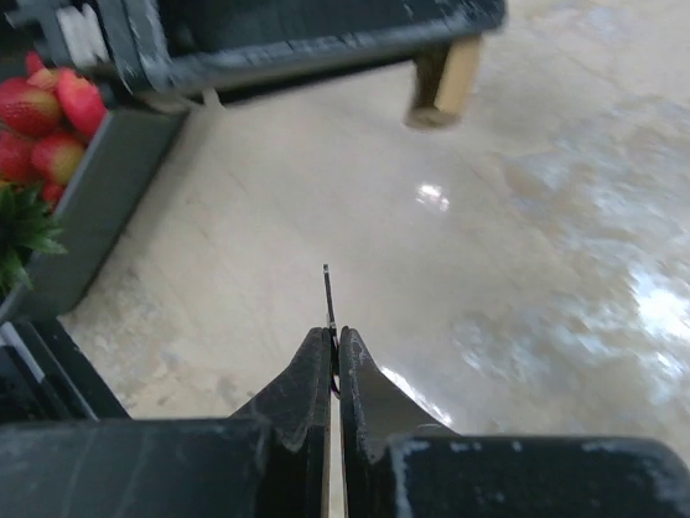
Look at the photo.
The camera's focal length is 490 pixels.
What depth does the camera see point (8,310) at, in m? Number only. 0.346
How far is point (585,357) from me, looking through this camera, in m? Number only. 0.209
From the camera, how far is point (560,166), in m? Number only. 0.232
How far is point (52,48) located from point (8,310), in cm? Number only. 32.5
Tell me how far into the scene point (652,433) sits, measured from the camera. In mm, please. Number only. 191
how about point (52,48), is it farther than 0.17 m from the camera no
